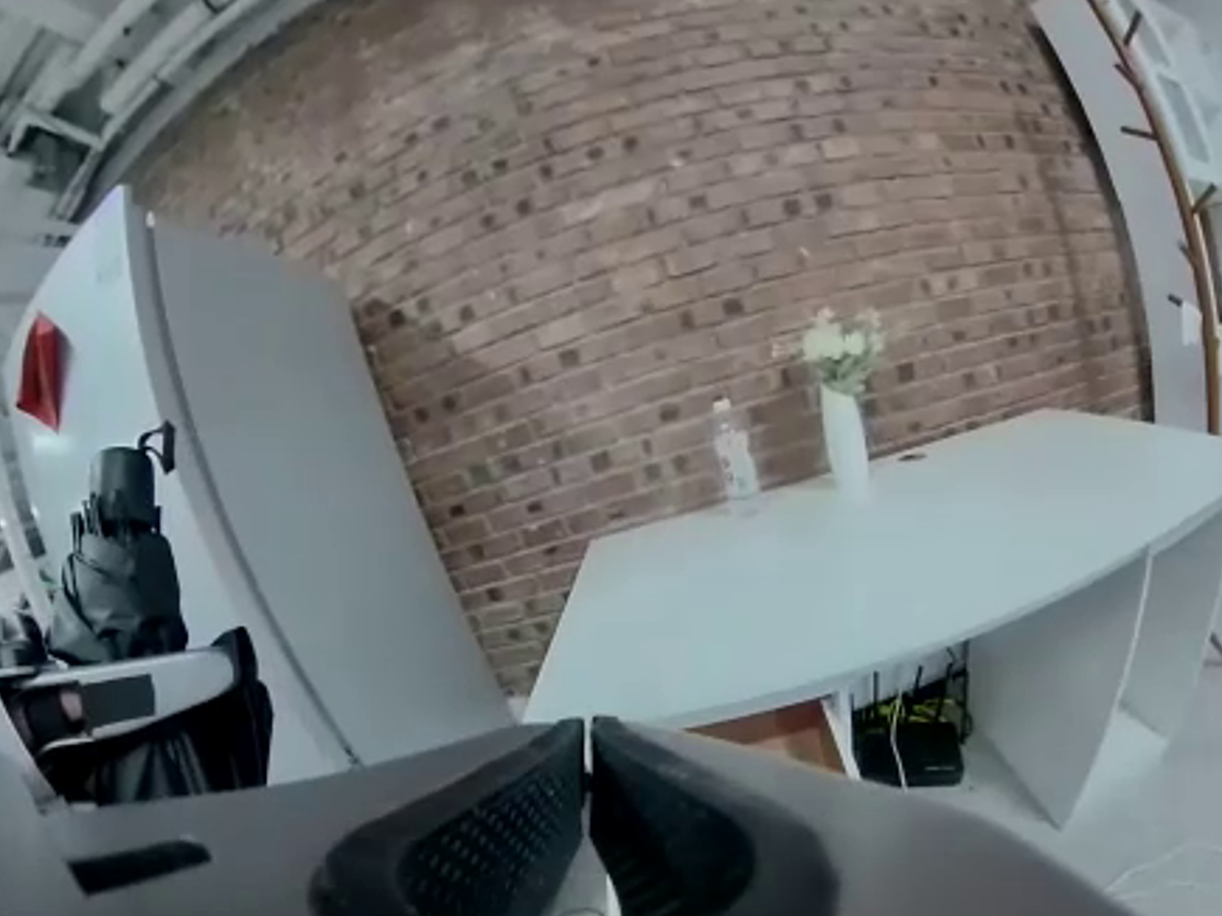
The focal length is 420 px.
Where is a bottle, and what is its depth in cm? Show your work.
Location: (737, 450)
Edge pixels: (722, 397), (743, 498)
Span in pixels = √((743 − 722)² + (498 − 397)²) = 103 px
Actual span ≈ 19.1 cm
Depth = focal length × actual span ÷ span in pixels = 420 × 19.1 ÷ 103 = 77.9 cm
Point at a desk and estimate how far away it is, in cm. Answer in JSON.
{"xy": [934, 529], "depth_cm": 49.1}
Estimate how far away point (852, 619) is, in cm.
39.5
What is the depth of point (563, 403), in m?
0.880
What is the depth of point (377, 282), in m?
0.837
